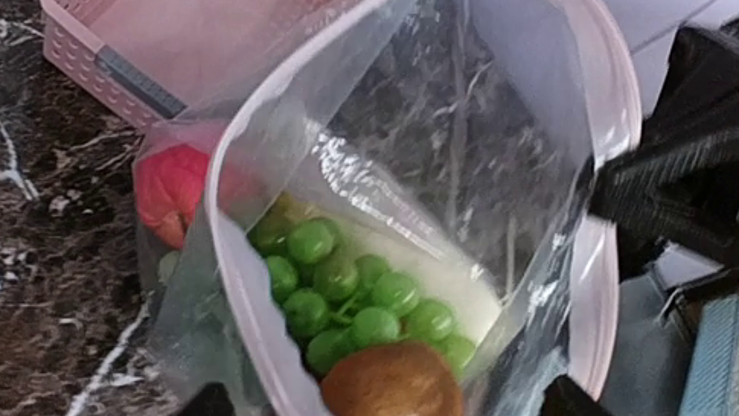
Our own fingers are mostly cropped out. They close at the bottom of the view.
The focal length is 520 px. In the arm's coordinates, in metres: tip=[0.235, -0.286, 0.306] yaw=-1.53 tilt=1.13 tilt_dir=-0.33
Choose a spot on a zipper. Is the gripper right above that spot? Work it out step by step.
Zipper: at (619, 90)
Spot straight below the gripper: (124, 408)
Gap right in the image: about 0.049 m
Gap up in the image: about 0.074 m
Image right, in the arm's axes = (cos(yaw), sin(yaw)) = (cos(-1.53), sin(-1.53)) = (0.041, -0.999)
Image up, in the arm's axes = (-sin(yaw), cos(yaw)) = (0.999, 0.041)
Move = gap right * image right + gap up * image up = 0.049 * (0.041, -0.999) + 0.074 * (0.999, 0.041) = (0.076, -0.046) m
Goal = tip + move = (0.235, -0.286) + (0.076, -0.046) = (0.311, -0.332) m
Distance to move = sqrt(0.076^2 + (-0.046)^2) = 0.089 m
Lined up (within 0.02 m)? 0.089 >= 0.02, so no
